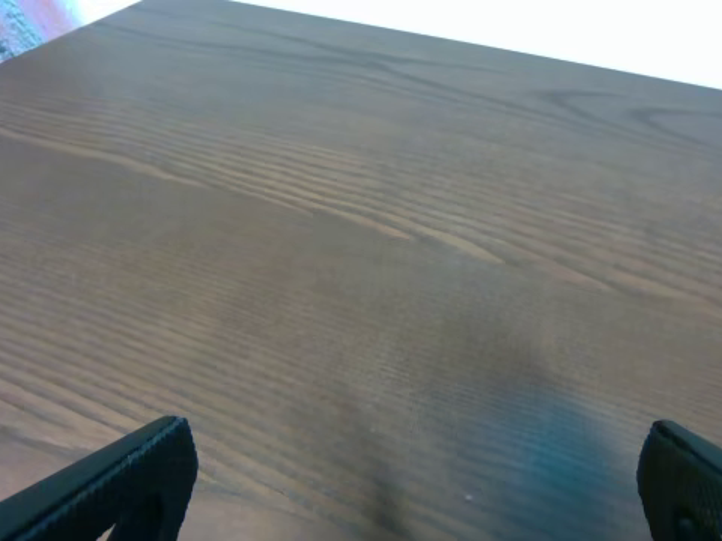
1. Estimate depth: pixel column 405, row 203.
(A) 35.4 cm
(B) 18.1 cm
A
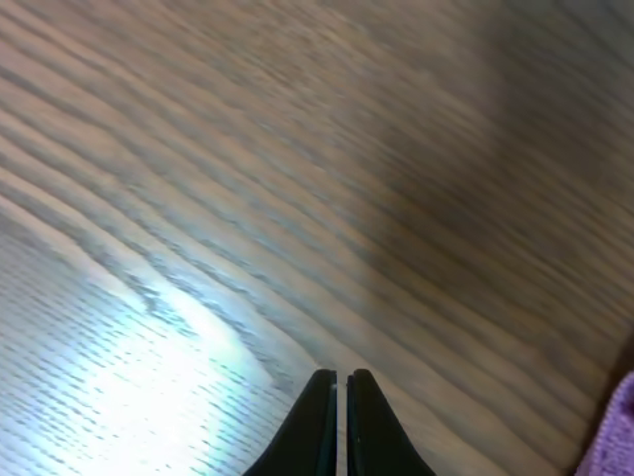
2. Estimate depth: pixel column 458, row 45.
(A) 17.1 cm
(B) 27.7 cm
A
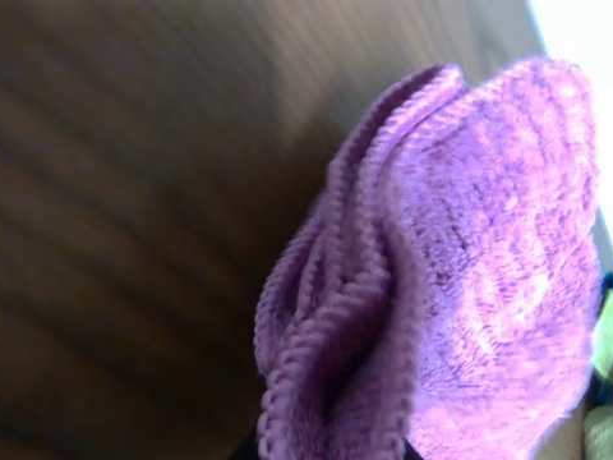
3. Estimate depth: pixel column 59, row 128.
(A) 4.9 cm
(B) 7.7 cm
B
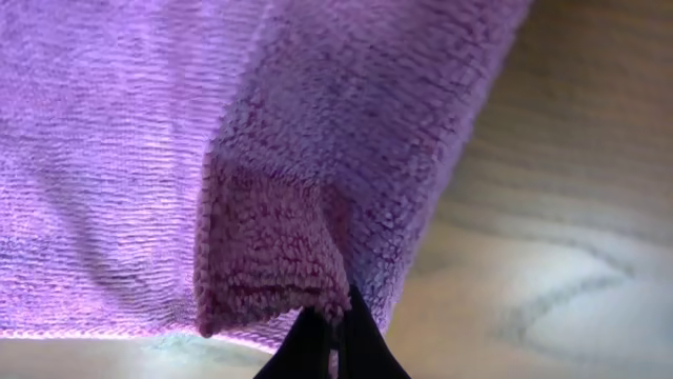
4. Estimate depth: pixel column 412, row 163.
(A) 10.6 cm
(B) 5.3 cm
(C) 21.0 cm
A
